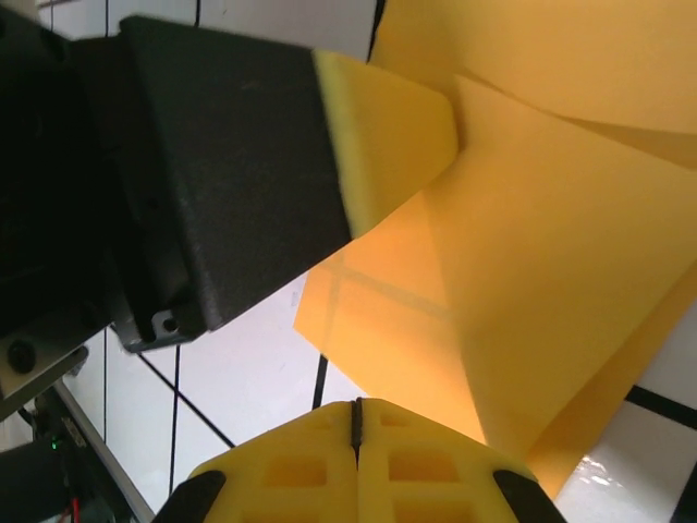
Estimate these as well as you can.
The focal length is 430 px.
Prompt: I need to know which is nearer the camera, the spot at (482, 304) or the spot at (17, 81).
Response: The spot at (17, 81)

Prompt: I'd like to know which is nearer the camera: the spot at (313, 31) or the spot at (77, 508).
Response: The spot at (313, 31)

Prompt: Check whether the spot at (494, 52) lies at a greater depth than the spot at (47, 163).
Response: Yes

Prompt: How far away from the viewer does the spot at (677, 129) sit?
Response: 7.9 centimeters

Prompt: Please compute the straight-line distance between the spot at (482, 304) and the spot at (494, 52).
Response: 6.0 centimeters

